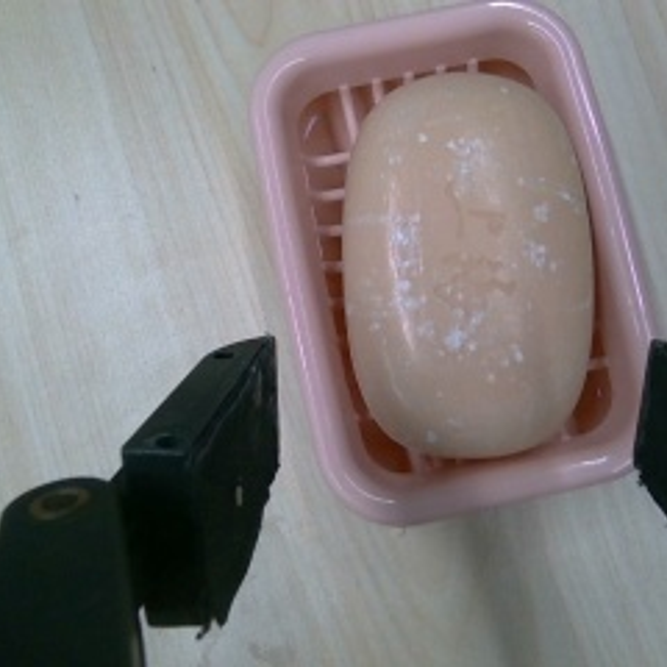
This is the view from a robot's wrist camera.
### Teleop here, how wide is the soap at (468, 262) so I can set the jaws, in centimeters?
5.8 centimeters

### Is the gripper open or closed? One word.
Open

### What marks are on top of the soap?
It has scattered white specks and faint stamped marks.

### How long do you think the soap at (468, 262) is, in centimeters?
8.9 centimeters

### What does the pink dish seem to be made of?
It seems to be made of plastic.

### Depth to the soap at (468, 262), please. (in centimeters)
13.2 centimeters

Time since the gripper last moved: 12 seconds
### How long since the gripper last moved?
12 seconds

